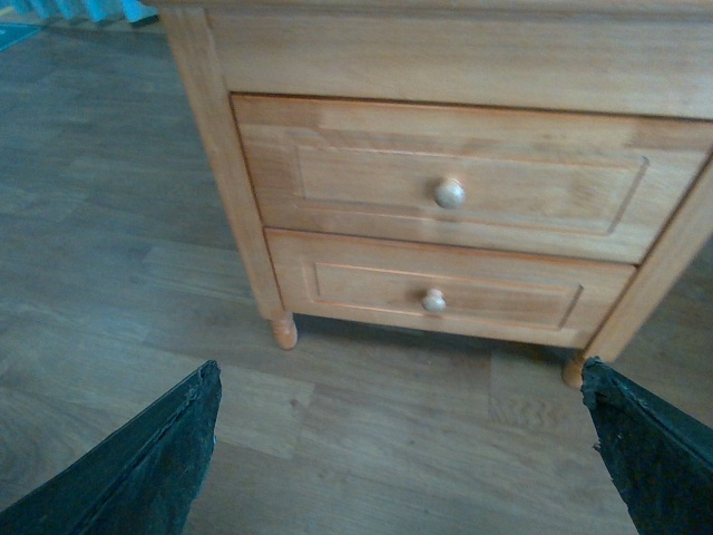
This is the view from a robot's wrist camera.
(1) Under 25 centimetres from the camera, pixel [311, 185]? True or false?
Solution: false
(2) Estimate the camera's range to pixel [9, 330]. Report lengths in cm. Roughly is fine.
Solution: 72
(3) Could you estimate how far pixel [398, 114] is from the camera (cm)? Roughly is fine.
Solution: 34
